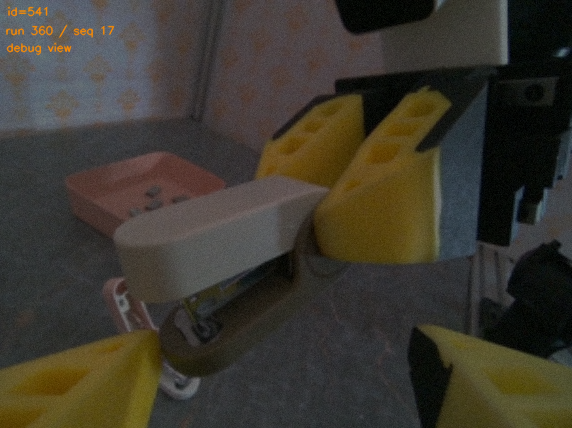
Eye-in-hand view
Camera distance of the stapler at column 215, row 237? It's about 80 millimeters away.
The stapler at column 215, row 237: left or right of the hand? It's left for the stapler at column 215, row 237.
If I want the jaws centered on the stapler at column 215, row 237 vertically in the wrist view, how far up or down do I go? Go 32 millimeters up.
